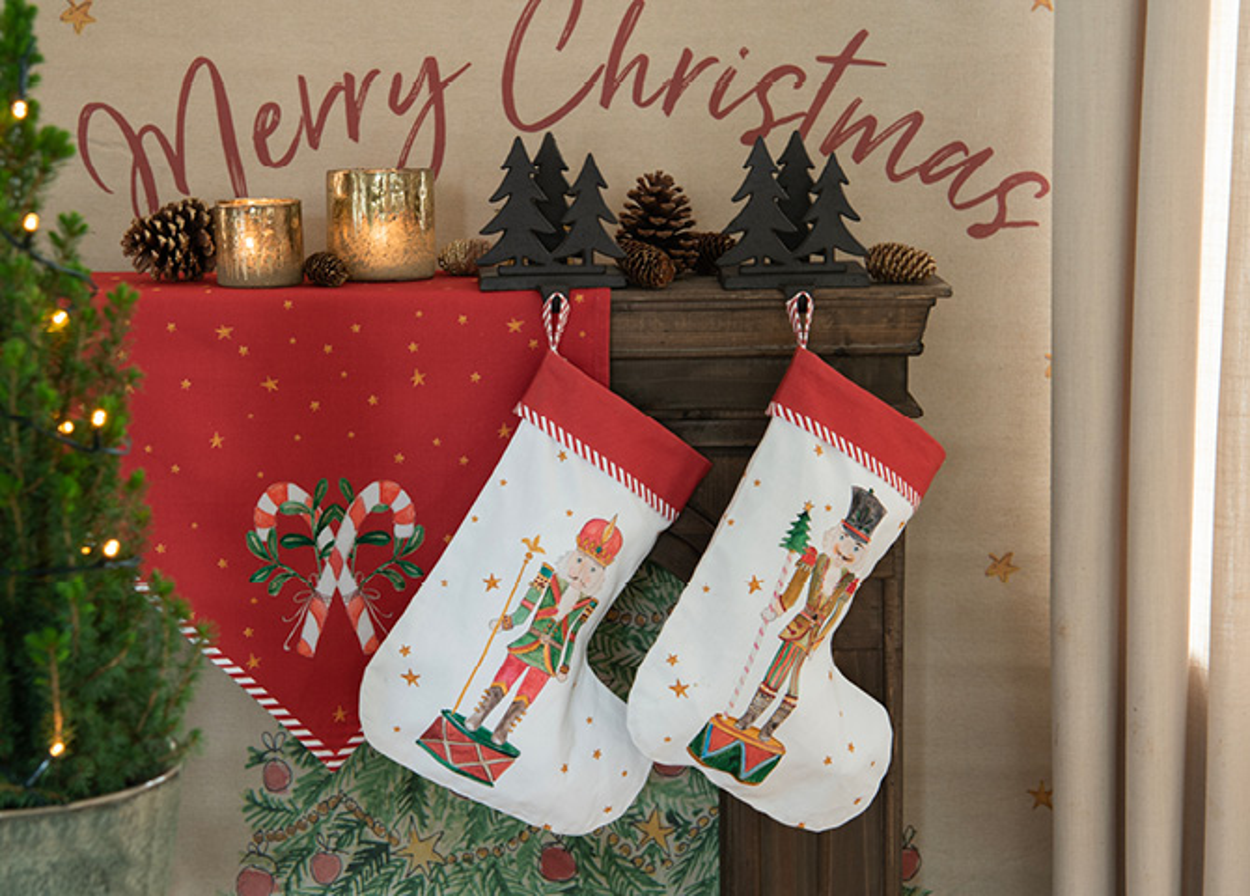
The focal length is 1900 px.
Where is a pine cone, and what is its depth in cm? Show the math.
Location: (659, 219)
Edges: (638, 178), (687, 269)
Size in pixels = √((687 - 638)² + (269 - 178)²) = 103 px
True size ≈ 9.5 cm
Depth = focal length · true size / size in pixels = 1900 · 9.5 / 103 = 175.2 cm
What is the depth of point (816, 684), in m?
1.672
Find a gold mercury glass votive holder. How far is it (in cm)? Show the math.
Location: (383, 223)
Edges: (346, 168), (422, 279)
Size in pixels = √((422 - 346)² + (279 - 168)²) = 135 px
True size ≈ 12.1 cm
Depth = focal length · true size / size in pixels = 1900 · 12.1 / 135 = 170.3 cm
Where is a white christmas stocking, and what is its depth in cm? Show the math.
Location: (532, 613)
Edges: (476, 799), (603, 389)
Size in pixels = √((603 - 476)² + (799 - 389)²) = 429 px
True size ≈ 37.6 cm
Depth = focal length · true size / size in pixels = 1900 · 37.6 / 429 = 166.5 cm
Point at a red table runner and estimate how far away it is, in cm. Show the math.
Location: (325, 462)
Edges: (209, 656), (437, 279)
Size in pixels = √((437 - 209)² + (656 - 279)²) = 441 px
True size ≈ 39.5 cm
Depth = focal length · true size / size in pixels = 1900 · 39.5 / 441 = 170.2 cm
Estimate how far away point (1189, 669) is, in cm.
174.4
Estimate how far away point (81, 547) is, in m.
1.282
